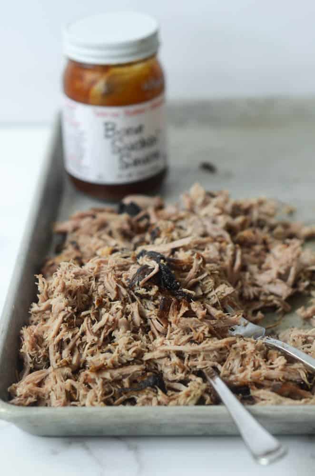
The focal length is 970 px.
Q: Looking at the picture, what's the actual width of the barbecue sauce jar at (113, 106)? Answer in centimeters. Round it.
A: Around 7 cm
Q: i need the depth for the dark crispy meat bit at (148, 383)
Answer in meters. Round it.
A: Around 0.54 m
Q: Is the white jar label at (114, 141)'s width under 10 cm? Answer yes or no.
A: Yes
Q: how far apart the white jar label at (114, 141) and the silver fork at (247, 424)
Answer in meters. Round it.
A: Around 0.28 m
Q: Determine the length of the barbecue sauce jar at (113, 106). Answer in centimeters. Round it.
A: Around 14 cm
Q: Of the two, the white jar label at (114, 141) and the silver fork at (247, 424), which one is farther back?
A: The white jar label
